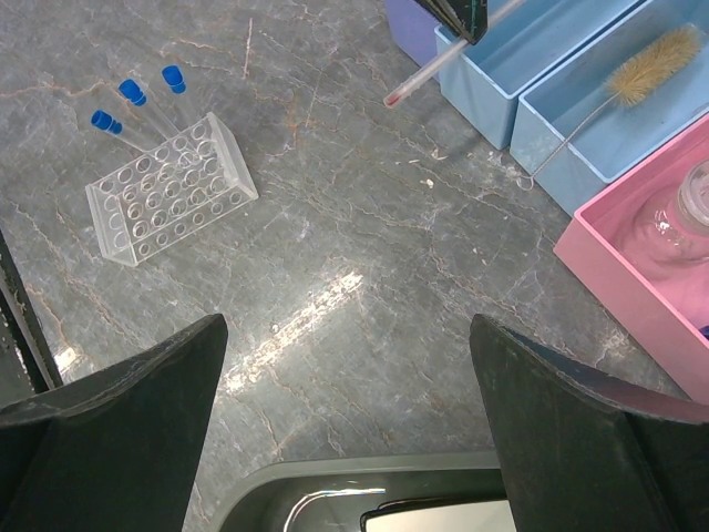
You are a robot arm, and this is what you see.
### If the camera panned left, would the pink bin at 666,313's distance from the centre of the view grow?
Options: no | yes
yes

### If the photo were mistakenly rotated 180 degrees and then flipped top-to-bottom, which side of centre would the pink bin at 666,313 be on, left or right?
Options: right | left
left

